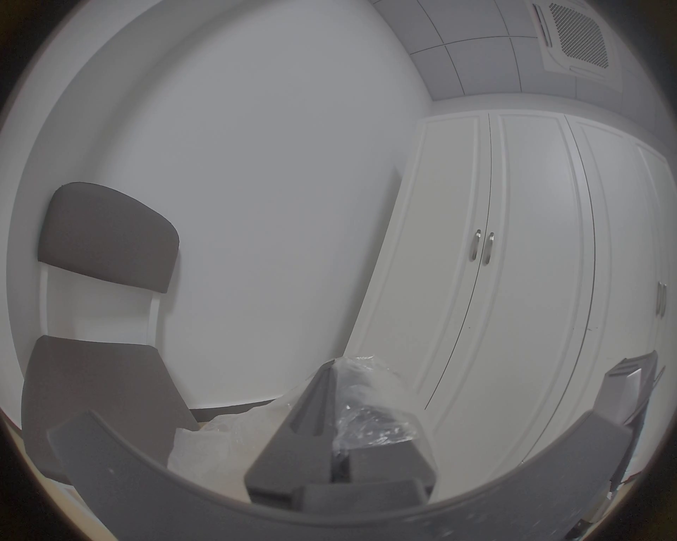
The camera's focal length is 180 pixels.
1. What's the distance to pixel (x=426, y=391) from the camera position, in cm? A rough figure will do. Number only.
50
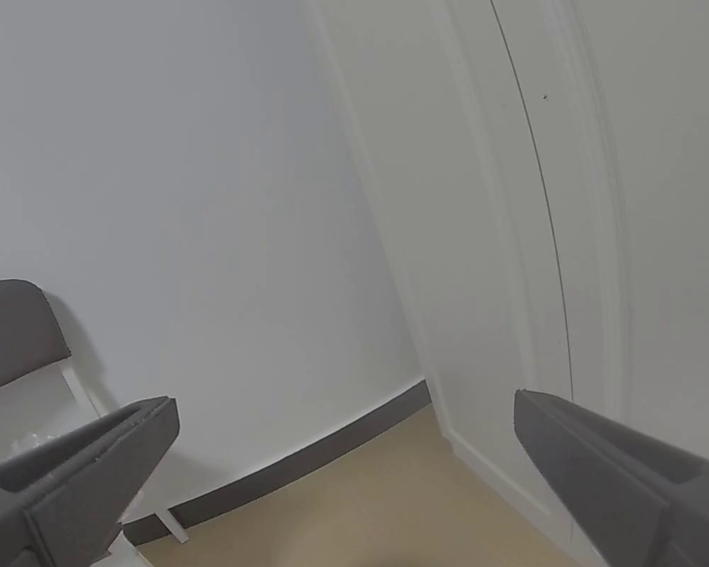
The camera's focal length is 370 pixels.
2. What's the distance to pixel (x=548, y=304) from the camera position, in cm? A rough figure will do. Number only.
36
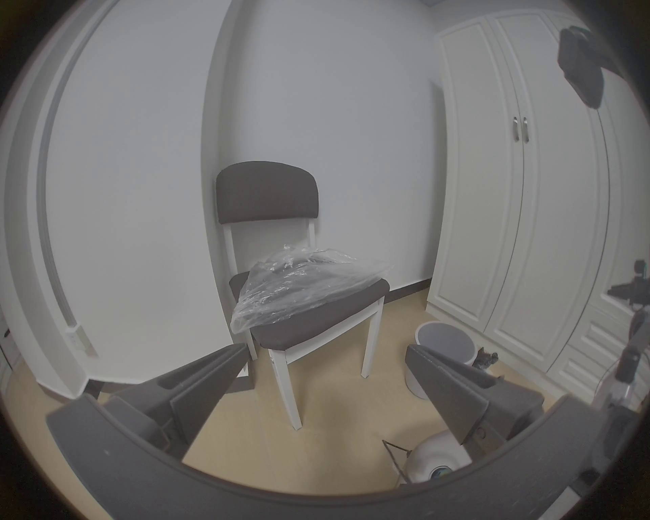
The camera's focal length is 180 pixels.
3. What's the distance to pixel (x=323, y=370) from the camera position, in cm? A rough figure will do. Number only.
67
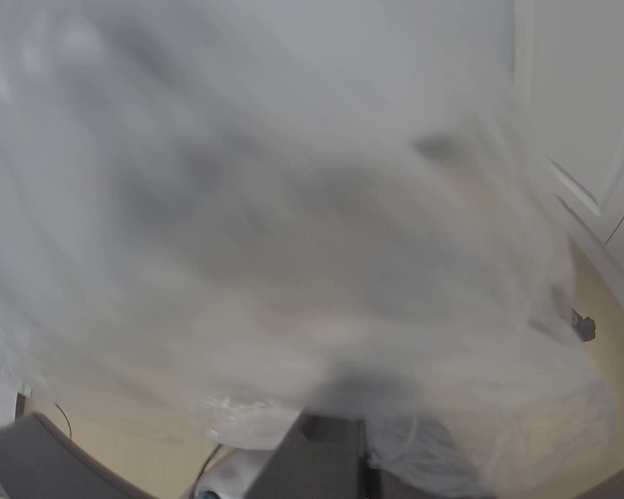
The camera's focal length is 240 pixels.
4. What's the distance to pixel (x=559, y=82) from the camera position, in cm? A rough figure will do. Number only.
23
